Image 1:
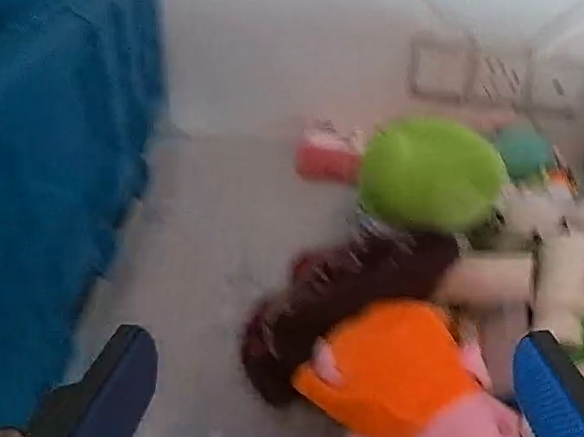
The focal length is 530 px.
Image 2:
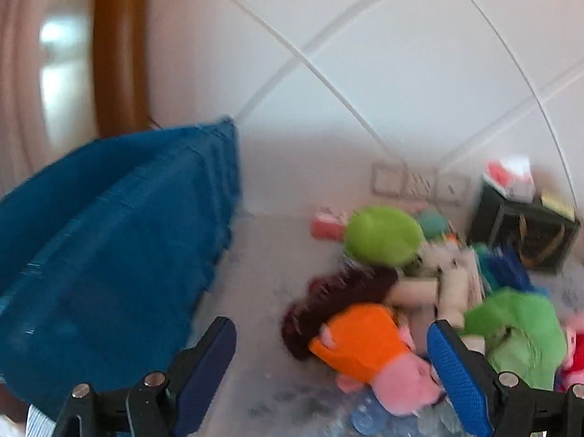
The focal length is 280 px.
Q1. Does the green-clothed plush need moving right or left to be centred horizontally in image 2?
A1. Left.

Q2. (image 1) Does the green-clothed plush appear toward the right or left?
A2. Right.

